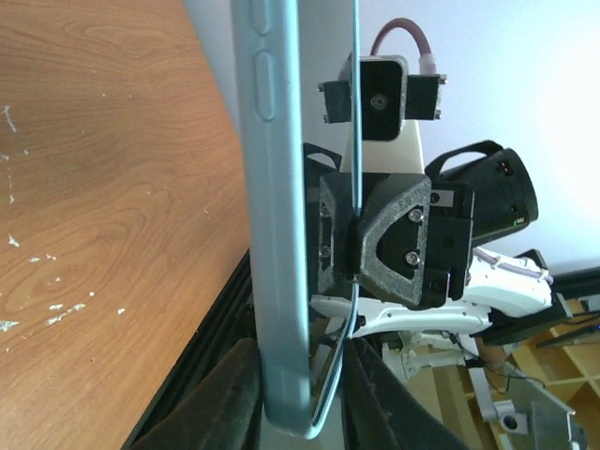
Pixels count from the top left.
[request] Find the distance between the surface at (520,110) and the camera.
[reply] 617 mm.
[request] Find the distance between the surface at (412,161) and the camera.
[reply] 202 mm.
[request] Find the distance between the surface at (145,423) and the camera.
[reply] 299 mm.
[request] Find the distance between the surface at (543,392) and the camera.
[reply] 645 mm.
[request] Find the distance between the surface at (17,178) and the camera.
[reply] 251 mm.
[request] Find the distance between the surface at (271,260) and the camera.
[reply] 75 mm.
